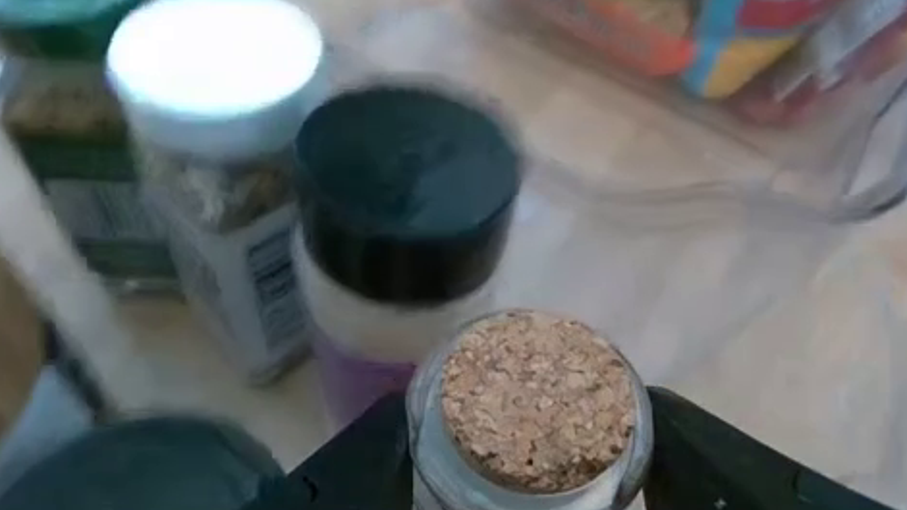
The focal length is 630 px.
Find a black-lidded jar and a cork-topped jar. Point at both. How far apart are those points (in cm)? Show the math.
Black-lidded jar: at (408, 157), depth: about 12.4 cm
Cork-topped jar: at (527, 404), depth: about 8.5 cm
Gap in the image plane: about 4.7 cm
Depth gap = 12.4 - 8.5 = 3.9 cm
Straight-line distance = sqrt(gap in the image plane^2 + depth gap^2) = sqrt(4.7^2 + 3.9^2) = 6.1 cm
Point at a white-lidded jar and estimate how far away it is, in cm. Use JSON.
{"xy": [215, 56], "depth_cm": 13.9}
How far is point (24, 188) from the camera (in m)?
0.252
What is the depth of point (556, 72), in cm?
34.1
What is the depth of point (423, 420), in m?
0.089
